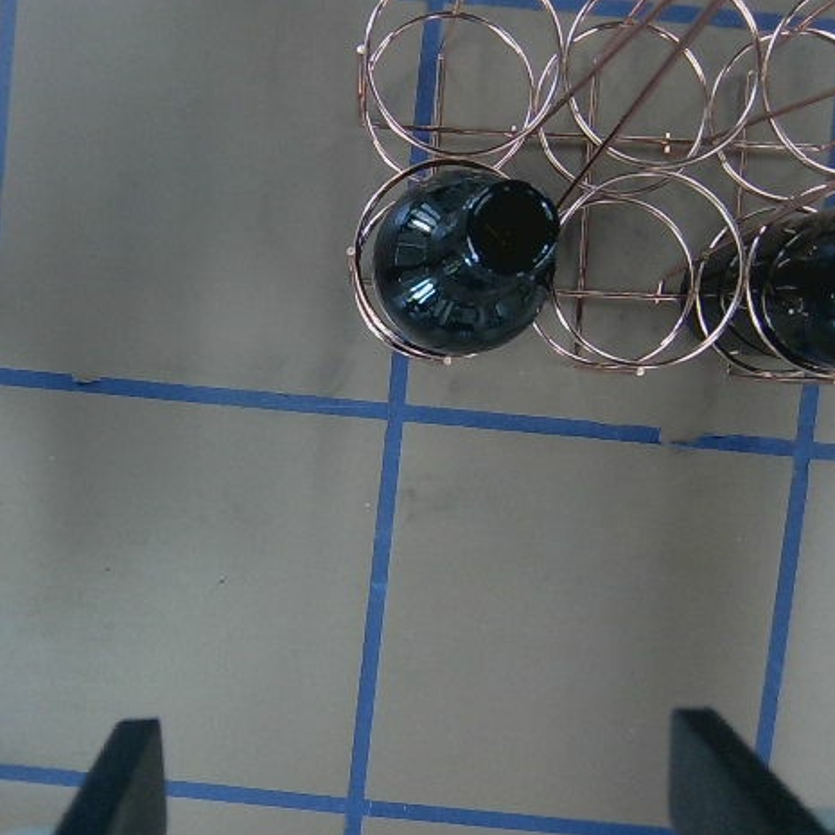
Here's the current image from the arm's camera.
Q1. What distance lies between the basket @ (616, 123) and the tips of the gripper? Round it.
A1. approx 0.41 meters

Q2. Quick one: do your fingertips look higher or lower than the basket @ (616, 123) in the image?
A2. lower

